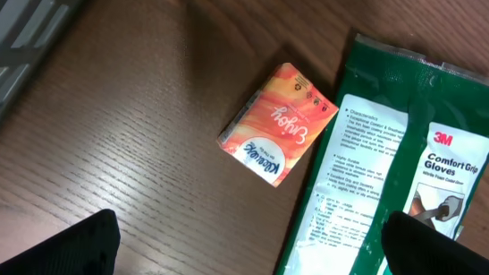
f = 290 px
Q: quick check: the orange tissue pack left or right of the tool tip
A: Right.
Q: Along the approach axis only, how far from the fingertips to the orange tissue pack?
A: Approx. 11.1 centimetres.
